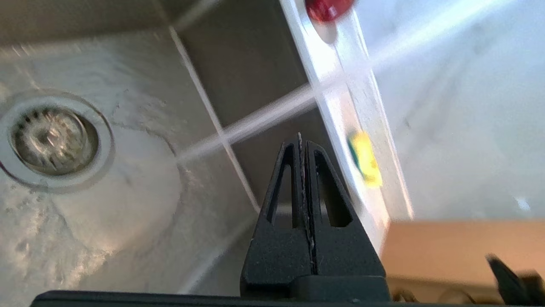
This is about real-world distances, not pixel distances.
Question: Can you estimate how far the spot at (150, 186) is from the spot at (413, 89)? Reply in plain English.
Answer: distance from the spot at (413, 89) to the spot at (150, 186) is roughly 45 centimetres

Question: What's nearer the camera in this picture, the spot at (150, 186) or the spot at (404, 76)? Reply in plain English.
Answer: Weighing the spot at (150, 186) against the spot at (404, 76) for camera distance, the nearer is the spot at (150, 186).

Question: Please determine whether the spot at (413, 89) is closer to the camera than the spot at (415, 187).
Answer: Yes

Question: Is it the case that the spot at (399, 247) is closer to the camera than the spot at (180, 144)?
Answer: No

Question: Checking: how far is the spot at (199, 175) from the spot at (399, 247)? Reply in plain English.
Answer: Taking depth into account, the spot at (199, 175) and the spot at (399, 247) are 40 centimetres apart.

